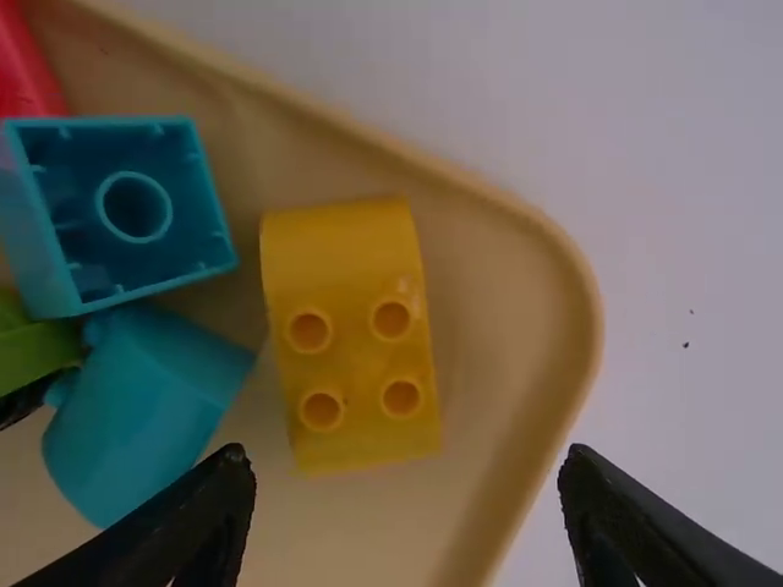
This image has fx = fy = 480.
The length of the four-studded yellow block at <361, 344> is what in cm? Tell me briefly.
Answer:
Roughly 5.6 cm at its longest.
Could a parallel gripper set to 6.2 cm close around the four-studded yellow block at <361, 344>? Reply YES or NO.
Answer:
YES
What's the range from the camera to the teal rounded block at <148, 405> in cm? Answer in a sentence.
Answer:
I'd say 9.0 cm.
